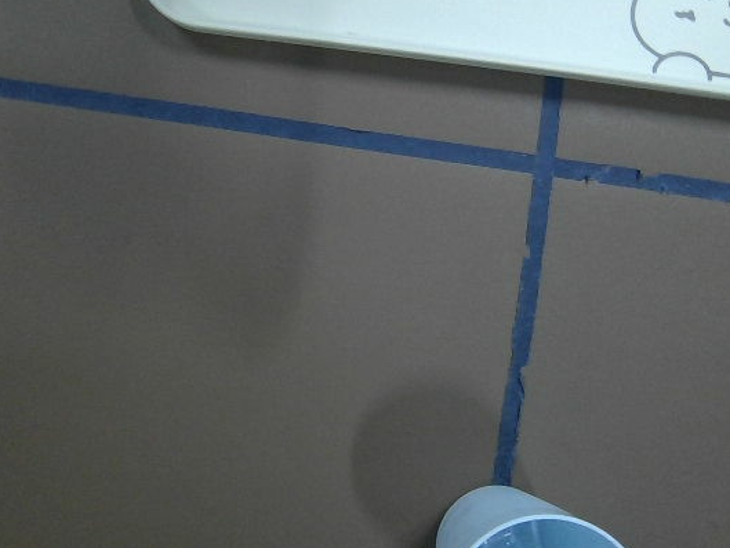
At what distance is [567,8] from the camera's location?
0.33 meters

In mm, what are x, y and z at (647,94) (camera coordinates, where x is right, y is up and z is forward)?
(144, 91, 326)

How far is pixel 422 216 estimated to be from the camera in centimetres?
31.9

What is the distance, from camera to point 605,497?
1.019 feet

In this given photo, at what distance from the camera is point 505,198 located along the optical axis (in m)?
0.32

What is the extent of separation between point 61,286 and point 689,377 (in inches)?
12.27

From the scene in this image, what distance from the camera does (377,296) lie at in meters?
0.32

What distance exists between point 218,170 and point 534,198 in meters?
0.16

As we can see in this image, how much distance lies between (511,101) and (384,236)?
0.309ft

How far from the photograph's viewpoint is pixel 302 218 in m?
0.32

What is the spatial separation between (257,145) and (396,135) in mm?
70

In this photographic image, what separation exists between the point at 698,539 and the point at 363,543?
164 mm

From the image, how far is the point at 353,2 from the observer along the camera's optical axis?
0.33 meters

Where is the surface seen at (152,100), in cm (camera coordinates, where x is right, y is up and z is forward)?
(-10.5, 8.6, 32.1)

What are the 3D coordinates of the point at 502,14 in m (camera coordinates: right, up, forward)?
(0.070, 0.132, 0.327)

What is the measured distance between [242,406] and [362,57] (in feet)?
0.60

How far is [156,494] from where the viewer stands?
1.006 feet

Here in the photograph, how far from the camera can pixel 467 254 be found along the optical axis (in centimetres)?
31.8

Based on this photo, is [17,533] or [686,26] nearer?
[17,533]
